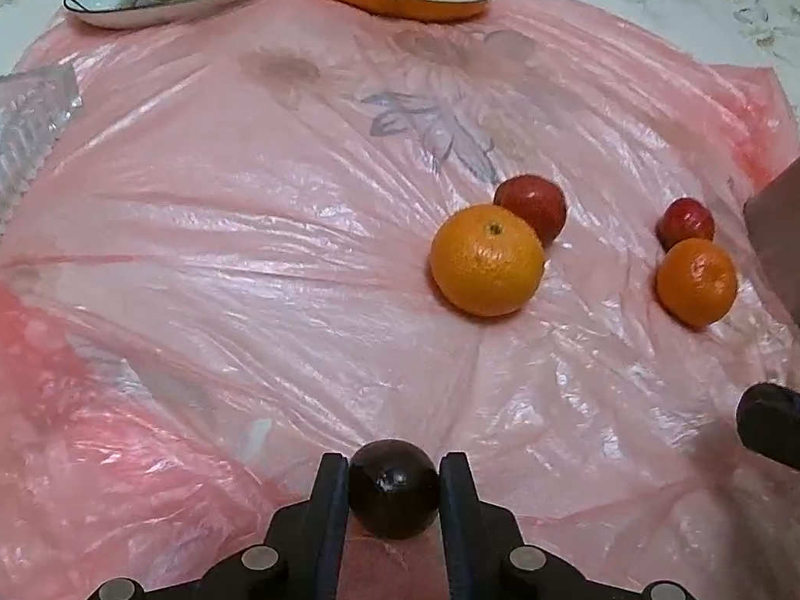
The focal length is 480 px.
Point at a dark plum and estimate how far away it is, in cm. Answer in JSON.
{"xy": [393, 497], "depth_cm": 11.1}
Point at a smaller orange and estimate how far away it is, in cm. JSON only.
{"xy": [696, 281], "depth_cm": 19.2}
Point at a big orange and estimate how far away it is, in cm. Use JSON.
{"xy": [486, 260], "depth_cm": 16.6}
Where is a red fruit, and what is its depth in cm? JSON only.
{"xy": [532, 208], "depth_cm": 19.1}
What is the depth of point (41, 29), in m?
0.238
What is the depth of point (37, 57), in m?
0.223
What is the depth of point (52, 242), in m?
0.160
